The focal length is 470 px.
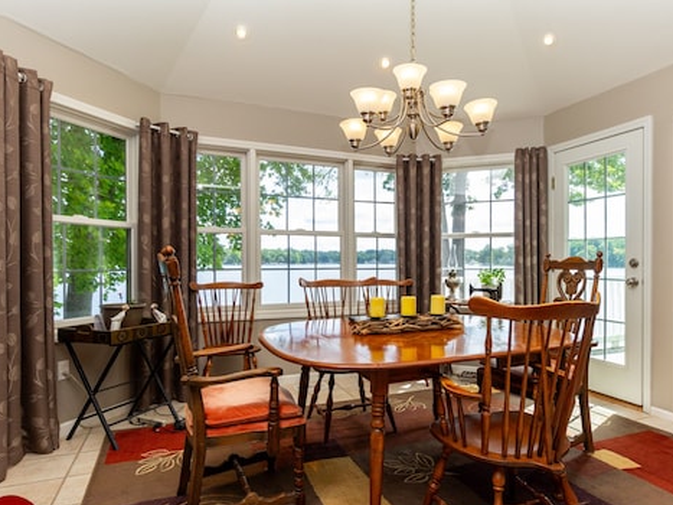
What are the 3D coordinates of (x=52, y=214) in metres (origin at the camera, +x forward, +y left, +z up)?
(2.91, 1.68, 0.22)

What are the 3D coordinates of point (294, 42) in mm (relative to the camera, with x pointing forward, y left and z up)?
(3666, 307, 1580)

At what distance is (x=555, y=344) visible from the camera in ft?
6.23

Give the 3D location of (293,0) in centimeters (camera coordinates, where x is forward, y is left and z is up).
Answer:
(334, 29, 172)

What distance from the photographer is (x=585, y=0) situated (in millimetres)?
3041

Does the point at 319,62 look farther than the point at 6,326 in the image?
Yes

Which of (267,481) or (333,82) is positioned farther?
(333,82)

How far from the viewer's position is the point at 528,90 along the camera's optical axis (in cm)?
402

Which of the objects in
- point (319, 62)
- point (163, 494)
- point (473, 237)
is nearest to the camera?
point (163, 494)

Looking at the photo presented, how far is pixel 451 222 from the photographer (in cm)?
467

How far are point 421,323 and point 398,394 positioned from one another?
1.62 m

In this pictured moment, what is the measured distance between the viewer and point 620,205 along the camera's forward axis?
3515mm

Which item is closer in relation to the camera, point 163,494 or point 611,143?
point 163,494

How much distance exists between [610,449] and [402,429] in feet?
3.99

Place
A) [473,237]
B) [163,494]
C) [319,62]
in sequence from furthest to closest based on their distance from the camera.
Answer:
[473,237] → [319,62] → [163,494]

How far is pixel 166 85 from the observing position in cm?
376

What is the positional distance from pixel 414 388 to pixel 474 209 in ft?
6.07

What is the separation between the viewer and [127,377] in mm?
3462

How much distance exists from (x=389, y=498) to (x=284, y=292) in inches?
95.2

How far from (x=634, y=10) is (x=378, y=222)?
8.37 ft

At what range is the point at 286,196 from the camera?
430cm

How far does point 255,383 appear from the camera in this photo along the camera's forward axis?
238 cm

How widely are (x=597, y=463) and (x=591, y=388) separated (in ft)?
5.03
